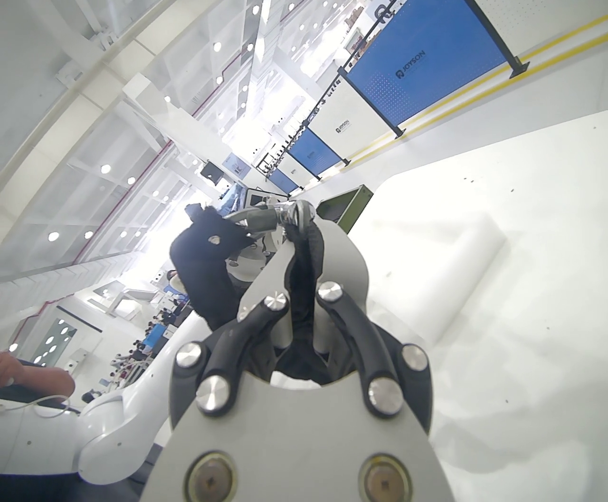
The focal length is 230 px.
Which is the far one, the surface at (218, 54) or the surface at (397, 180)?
the surface at (218, 54)
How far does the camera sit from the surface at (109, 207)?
about 557 cm
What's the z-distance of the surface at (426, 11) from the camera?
about 176 cm
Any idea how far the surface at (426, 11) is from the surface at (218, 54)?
about 474 cm
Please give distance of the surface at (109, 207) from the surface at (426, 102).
about 708 cm
